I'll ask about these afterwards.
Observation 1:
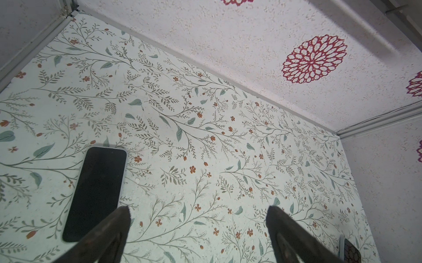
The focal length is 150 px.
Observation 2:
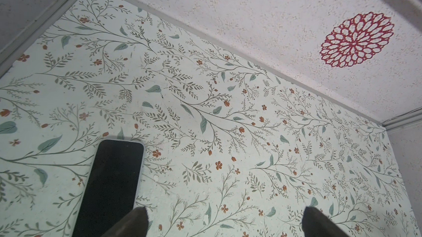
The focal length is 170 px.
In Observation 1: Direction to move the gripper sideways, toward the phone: left.
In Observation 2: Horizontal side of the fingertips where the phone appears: left
